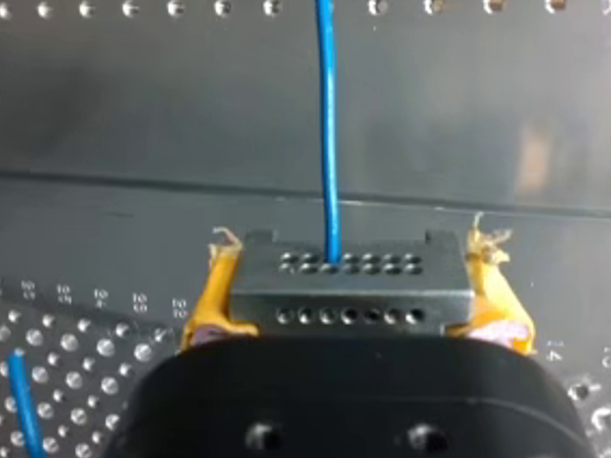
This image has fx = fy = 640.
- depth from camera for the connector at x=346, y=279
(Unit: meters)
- Its depth is about 0.114 m.
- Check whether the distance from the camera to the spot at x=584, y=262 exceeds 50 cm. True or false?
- false
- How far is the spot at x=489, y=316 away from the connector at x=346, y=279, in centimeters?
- ~2.5 cm
